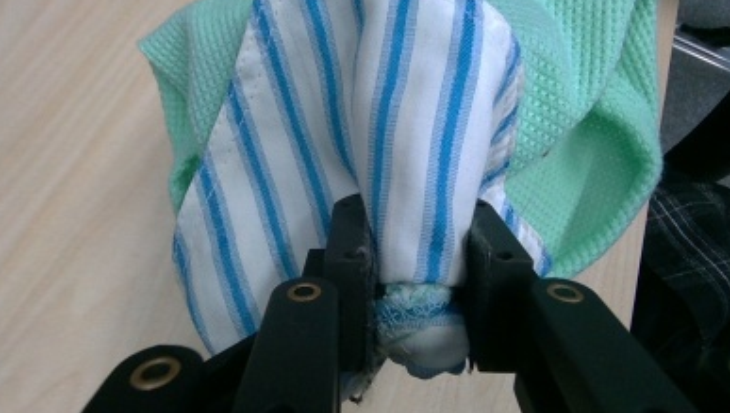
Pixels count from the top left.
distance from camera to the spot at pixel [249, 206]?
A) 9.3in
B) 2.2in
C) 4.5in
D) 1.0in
C)
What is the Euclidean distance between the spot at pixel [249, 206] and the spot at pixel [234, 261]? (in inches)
0.6in
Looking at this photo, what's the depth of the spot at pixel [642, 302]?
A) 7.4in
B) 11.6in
B)
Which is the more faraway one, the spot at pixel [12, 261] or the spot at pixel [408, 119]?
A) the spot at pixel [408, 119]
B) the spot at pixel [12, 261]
B)
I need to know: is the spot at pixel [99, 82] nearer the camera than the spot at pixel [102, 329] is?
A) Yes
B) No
B)
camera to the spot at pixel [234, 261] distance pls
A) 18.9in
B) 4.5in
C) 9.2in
B)
